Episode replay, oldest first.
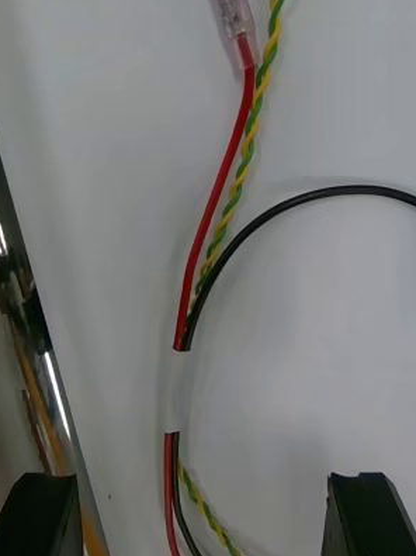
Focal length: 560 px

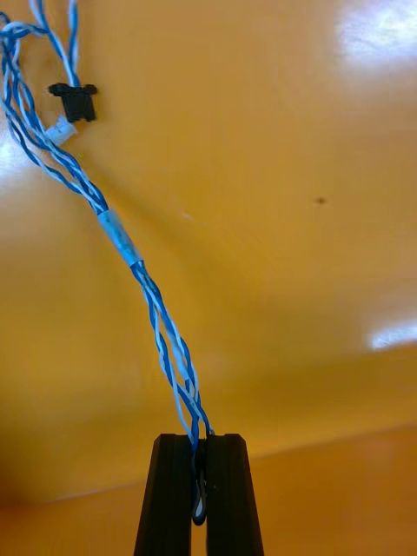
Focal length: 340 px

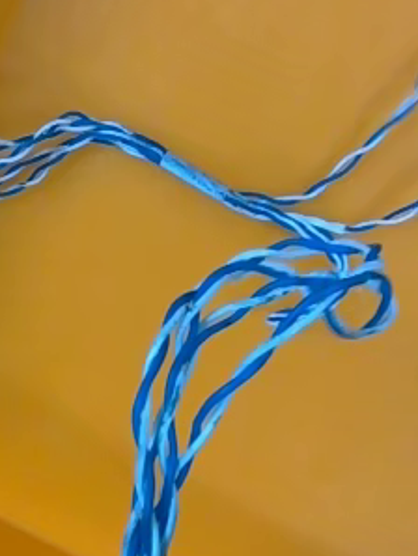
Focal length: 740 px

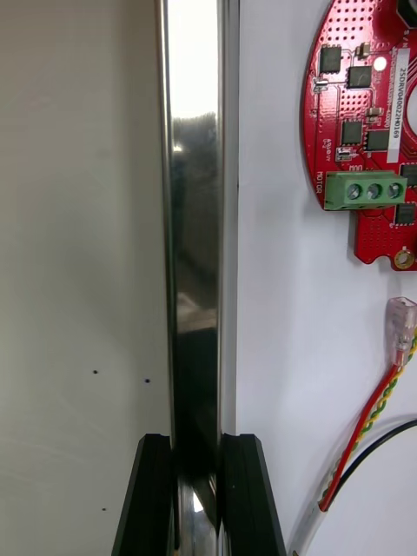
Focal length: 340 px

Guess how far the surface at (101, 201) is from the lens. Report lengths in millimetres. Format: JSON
{"answer_mm": 108}

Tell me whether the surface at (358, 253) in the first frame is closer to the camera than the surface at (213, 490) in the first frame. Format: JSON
{"answer": true}

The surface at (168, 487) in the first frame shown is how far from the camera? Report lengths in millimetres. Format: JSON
{"answer_mm": 149}

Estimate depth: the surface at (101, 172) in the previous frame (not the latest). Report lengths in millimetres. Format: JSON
{"answer_mm": 210}

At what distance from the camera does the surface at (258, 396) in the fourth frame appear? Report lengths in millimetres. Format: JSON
{"answer_mm": 133}

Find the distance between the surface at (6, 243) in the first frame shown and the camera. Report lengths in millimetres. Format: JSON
{"answer_mm": 126}

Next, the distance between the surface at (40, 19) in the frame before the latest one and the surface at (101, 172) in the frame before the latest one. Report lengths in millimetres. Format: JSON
{"answer_mm": 42}

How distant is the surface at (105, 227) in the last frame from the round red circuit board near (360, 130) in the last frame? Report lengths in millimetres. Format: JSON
{"answer_mm": 87}

